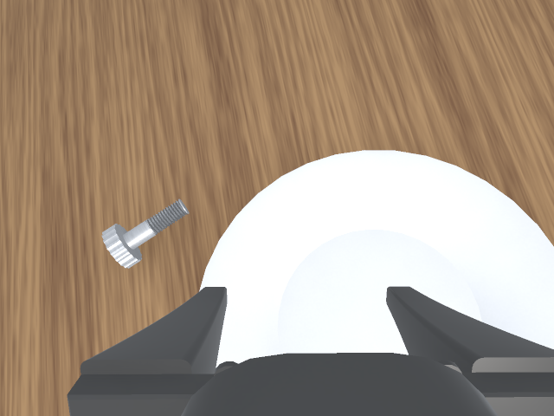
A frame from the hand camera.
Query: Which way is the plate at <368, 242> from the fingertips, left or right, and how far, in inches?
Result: 1.2in to the right, roughly.
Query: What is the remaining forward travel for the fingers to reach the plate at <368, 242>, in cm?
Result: Estimated 4.9cm.
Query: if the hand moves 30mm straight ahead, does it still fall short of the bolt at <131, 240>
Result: Yep.
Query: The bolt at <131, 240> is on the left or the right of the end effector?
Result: Confirmed: left.
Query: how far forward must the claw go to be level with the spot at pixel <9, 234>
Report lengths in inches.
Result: About 2.9in along the axis.
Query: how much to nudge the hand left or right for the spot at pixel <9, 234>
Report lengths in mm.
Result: Estimate: 136mm to the left.
